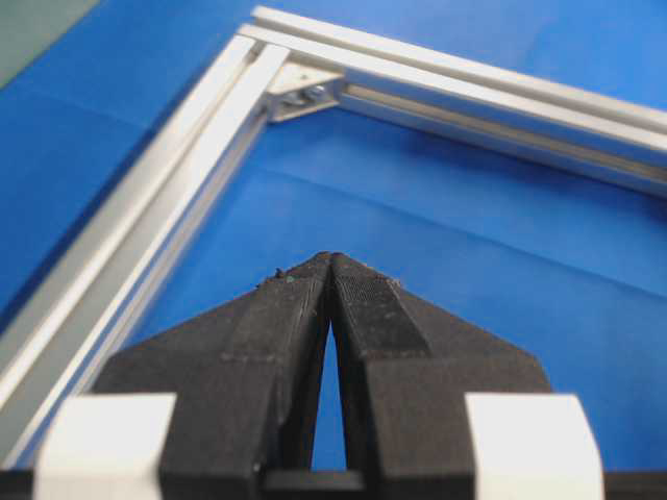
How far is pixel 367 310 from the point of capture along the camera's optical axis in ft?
0.324

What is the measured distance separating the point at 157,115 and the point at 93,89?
0.039 metres

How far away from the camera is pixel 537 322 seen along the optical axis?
0.274m

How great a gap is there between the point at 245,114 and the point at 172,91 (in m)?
0.066

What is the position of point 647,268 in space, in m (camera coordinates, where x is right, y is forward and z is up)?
(0.146, 0.296, -0.010)

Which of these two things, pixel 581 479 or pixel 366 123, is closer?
pixel 581 479

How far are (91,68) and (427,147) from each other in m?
0.181

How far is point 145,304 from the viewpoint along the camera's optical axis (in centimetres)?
25.3

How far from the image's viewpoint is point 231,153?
0.981ft

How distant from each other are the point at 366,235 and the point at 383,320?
20.0cm

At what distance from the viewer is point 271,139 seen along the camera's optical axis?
325 millimetres

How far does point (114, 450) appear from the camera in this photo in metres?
0.061

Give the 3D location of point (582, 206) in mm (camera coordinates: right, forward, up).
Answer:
(123, 314, 18)

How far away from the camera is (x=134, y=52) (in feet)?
1.180

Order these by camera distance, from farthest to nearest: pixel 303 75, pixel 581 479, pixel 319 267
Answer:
pixel 303 75
pixel 319 267
pixel 581 479

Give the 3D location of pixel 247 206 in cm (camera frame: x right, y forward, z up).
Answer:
(-3.3, 29.7, 1.7)

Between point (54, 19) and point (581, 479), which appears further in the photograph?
point (54, 19)

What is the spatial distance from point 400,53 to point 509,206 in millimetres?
92

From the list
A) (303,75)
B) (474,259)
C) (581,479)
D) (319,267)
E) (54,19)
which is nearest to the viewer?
(581,479)

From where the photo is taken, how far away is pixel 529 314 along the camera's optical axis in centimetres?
27.6

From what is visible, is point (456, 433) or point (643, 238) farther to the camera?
point (643, 238)

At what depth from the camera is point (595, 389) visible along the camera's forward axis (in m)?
0.257

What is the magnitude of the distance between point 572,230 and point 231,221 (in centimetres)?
15.5
